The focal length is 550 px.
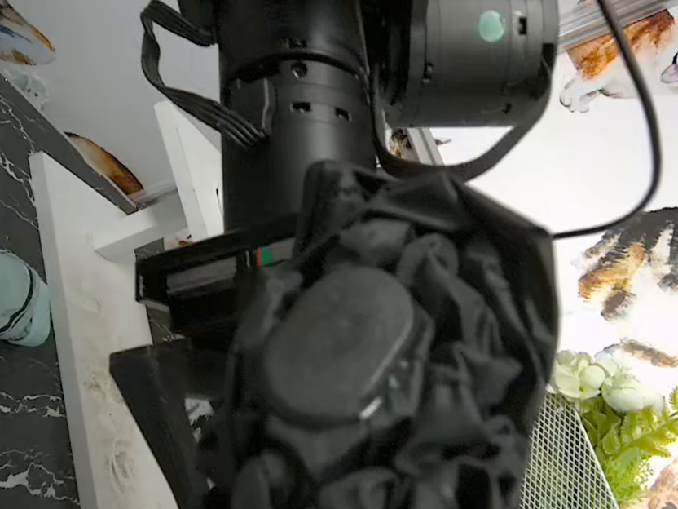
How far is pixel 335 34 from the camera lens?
0.199 metres

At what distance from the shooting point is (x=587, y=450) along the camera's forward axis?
0.467 metres

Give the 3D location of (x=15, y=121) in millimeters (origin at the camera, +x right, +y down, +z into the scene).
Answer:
(-321, -120, 580)

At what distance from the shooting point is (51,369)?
48.5 cm

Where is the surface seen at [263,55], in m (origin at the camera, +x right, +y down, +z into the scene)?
(-0.025, -0.063, 0.198)

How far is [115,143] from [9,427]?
0.453m

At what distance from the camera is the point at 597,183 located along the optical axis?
2.414 feet

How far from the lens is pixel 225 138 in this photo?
20.3 centimetres

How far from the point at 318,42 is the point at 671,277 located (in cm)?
62.8

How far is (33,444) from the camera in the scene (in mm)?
431

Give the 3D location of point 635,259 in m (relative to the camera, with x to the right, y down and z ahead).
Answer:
(0.377, 0.009, 0.676)

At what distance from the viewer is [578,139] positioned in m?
0.771

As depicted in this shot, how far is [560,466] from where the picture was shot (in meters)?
0.473

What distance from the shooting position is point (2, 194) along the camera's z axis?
20.23 inches

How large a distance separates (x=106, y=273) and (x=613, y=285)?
1.965 ft
